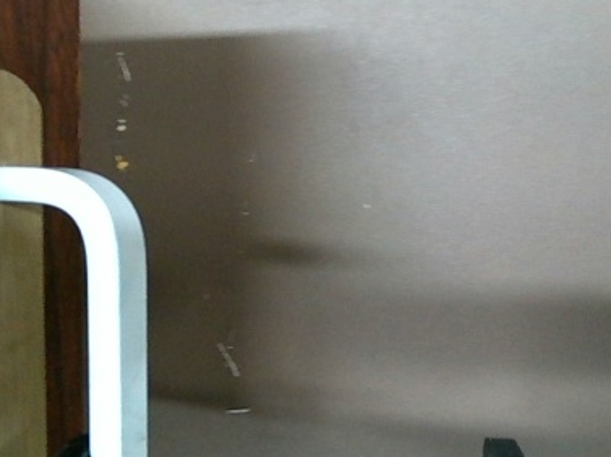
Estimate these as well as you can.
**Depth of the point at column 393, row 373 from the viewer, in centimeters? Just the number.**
26.9

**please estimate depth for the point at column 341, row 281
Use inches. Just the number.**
10.7

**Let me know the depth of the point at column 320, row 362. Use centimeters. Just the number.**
27.8

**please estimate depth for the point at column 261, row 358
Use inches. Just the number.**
11.2

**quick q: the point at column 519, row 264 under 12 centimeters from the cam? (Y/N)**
N

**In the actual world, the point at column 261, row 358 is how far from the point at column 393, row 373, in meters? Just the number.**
0.059

